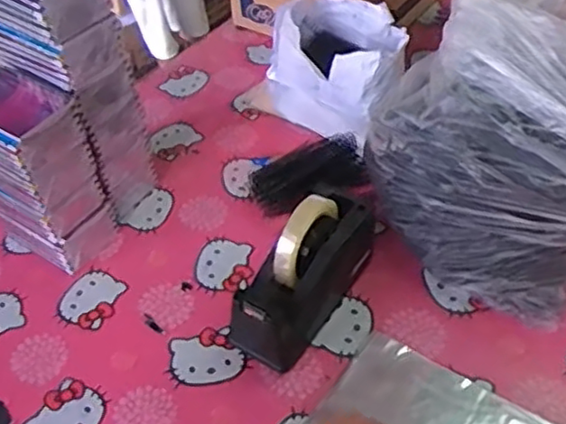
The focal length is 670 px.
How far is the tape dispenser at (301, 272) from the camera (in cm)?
75.0
